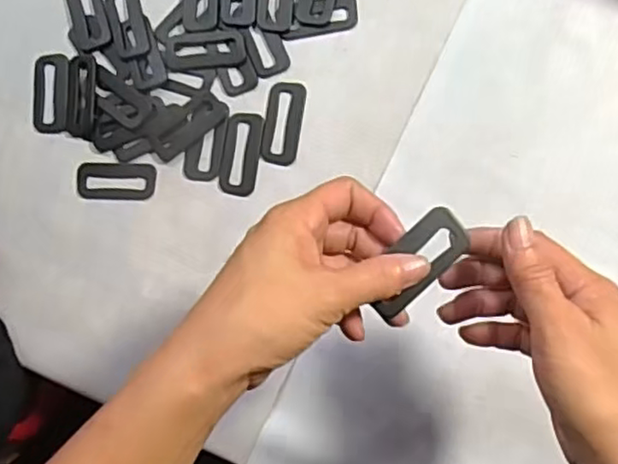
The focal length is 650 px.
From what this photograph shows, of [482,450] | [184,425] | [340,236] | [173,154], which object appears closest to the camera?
[184,425]

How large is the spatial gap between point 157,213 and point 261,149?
0.089m

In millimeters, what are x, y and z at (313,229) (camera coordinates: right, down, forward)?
(2, -1, 300)

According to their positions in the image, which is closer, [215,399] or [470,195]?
[215,399]

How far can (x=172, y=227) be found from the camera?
1.566 feet

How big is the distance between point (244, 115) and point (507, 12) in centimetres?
20.5

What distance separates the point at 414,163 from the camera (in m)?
0.459

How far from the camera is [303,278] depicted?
0.277 metres

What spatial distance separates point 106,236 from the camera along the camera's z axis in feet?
1.596

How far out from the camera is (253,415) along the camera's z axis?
0.466 m

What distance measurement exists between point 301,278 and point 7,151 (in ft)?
1.111

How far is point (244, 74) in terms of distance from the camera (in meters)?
0.481

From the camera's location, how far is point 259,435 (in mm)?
463

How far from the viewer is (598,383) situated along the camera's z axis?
0.260 metres

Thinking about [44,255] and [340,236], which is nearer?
[340,236]

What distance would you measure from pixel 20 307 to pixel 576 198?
16.30 inches

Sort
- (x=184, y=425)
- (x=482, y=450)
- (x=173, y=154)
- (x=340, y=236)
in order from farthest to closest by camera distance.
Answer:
(x=173, y=154) → (x=482, y=450) → (x=340, y=236) → (x=184, y=425)

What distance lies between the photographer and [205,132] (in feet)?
1.576

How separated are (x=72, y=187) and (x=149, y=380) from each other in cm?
27.2

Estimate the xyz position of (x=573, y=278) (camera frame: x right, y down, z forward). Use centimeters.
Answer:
(12.1, 2.1, 29.3)

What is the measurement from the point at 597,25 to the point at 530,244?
0.240 m

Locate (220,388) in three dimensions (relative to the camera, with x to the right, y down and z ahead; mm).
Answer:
(-36, 64, 268)
